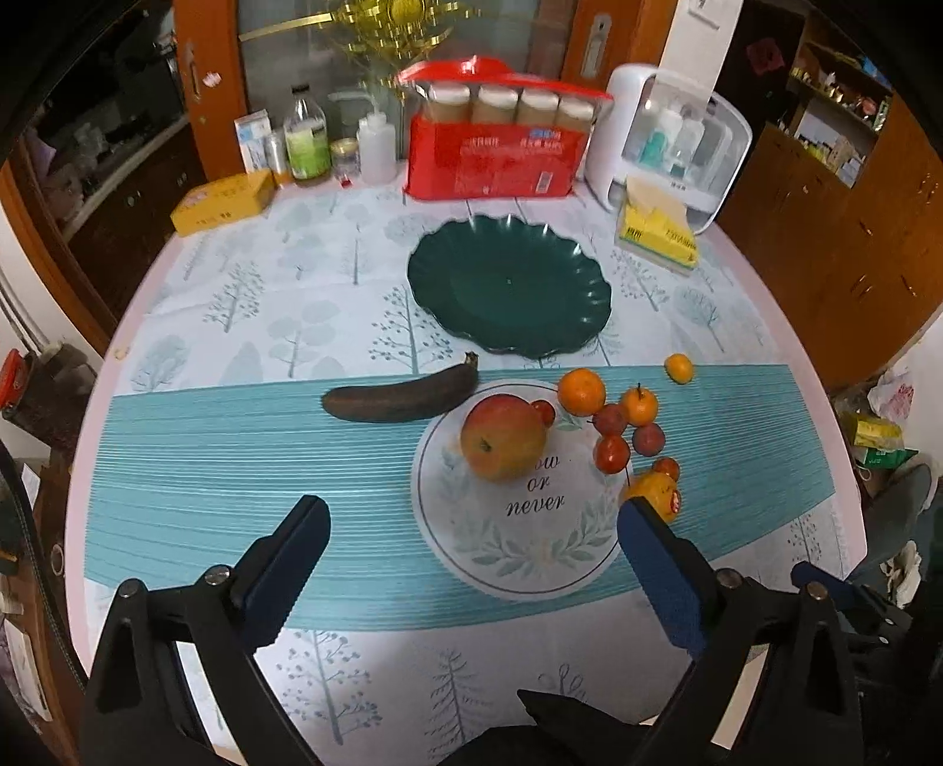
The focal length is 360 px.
1. If you cropped rows off the top of the photo one at a time, which of the apple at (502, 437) or the red package would disappear first?
The red package
2. After exchanging the positions of the red package and the apple, would the camera see the apple as the nearer of the two?
No
